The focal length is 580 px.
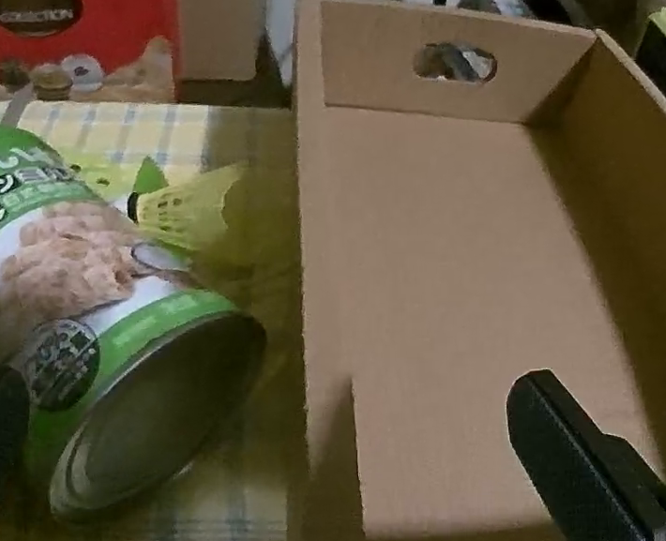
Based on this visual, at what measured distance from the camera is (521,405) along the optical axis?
0.342ft

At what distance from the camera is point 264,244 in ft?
1.047

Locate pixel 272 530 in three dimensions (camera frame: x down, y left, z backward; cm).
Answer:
(10.5, 2.2, -21.6)

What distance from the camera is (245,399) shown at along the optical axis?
243 mm

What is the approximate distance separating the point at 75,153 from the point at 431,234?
0.773ft

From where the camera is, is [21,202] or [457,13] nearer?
[21,202]

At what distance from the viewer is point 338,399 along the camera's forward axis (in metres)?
0.159

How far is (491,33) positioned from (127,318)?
0.326 meters

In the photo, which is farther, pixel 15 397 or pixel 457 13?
pixel 457 13

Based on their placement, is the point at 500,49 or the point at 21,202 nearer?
the point at 21,202

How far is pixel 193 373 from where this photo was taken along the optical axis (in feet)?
0.666

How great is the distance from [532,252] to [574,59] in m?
0.163

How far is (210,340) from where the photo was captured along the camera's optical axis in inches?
7.47

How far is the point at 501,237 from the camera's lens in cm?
34.3

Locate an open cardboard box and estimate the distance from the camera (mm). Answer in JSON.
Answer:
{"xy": [473, 283], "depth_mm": 316}

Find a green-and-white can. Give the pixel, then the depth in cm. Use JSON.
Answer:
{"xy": [116, 293], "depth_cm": 16.6}

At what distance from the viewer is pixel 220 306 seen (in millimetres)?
182

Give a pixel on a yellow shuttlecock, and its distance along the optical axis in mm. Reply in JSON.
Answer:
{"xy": [181, 208], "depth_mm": 278}

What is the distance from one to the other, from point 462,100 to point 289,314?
0.743ft

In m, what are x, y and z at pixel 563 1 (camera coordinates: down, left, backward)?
(-0.410, -0.377, -0.793)
